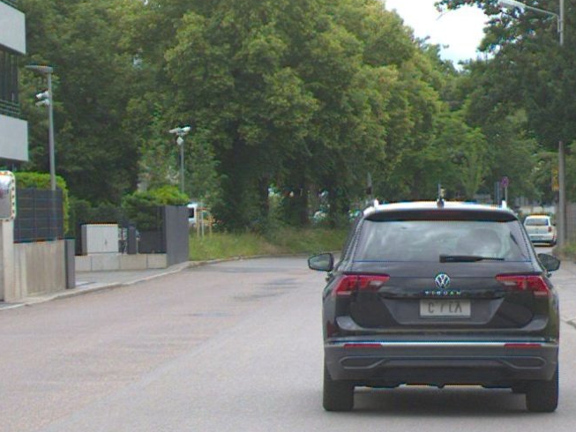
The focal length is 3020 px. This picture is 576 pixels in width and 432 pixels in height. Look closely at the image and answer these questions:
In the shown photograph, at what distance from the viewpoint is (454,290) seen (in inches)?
861

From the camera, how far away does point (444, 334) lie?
70.7ft

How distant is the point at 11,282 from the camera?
5614 cm

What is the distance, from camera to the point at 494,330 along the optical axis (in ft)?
71.9

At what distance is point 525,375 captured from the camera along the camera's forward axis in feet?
71.9

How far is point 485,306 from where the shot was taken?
21883 mm

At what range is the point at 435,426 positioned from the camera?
21154mm

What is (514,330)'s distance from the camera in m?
21.9
